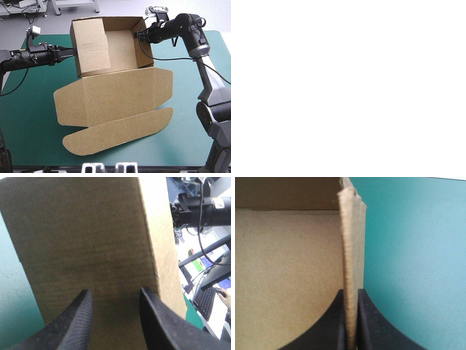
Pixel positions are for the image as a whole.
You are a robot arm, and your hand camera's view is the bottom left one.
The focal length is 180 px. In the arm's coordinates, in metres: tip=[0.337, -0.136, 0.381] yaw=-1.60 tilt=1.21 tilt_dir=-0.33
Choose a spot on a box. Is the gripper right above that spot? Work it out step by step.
Box: at (90, 242)
Where the gripper would land: (109, 306)
Gap right in the image ≈ -0.031 m
Gap up in the image ≈ 0.027 m
Image right, in the arm's axes = (cos(yaw), sin(yaw)) = (cos(-1.60), sin(-1.60)) = (-0.029, -1.000)
Image up, in the arm's axes = (-sin(yaw), cos(yaw)) = (1.000, -0.029)
Move = gap right × image right + gap up × image up = -0.031 × (-0.029, -1.000) + 0.027 × (1.000, -0.029) = (0.028, 0.030) m
Goal = tip + move = (0.337, -0.136) + (0.028, 0.030) = (0.365, -0.106) m
Distance to move = √(0.028² + 0.030²) = 0.041 m
Lined up (within 0.02 m)? 0.041 ≥ 0.02, so no
